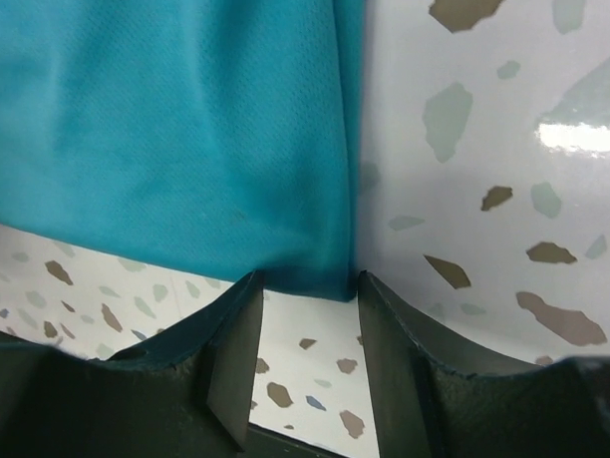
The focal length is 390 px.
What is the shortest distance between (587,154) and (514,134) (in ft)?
0.063

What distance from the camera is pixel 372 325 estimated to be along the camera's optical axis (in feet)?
0.376

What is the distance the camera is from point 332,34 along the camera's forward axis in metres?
0.105

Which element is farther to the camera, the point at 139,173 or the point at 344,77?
the point at 139,173

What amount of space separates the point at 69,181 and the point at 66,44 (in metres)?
0.058

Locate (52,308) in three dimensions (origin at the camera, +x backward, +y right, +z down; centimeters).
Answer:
(-25.7, -16.5, 5.2)

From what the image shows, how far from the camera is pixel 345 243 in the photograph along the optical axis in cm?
13.6

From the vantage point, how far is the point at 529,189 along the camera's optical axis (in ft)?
0.368

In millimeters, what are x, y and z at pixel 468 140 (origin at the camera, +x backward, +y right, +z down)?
(-112, 48, -26)

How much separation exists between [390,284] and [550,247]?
0.054 metres

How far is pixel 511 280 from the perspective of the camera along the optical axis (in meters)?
0.128

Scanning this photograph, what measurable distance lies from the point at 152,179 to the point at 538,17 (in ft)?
0.431

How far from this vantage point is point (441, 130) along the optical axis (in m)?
0.114

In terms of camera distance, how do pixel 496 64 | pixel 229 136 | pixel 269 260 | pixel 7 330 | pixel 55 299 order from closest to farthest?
pixel 496 64 → pixel 229 136 → pixel 269 260 → pixel 55 299 → pixel 7 330

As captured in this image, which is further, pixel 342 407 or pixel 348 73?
pixel 342 407

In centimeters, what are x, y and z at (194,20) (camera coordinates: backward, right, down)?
(-11.4, -3.2, -6.0)

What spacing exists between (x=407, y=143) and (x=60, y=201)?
15.3cm

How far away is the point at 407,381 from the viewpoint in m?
0.072

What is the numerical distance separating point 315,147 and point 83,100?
90mm

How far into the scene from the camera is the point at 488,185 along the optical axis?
0.116 m

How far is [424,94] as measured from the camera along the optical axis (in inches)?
4.38

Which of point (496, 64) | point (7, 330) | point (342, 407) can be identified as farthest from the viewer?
point (7, 330)

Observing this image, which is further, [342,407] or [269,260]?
[342,407]
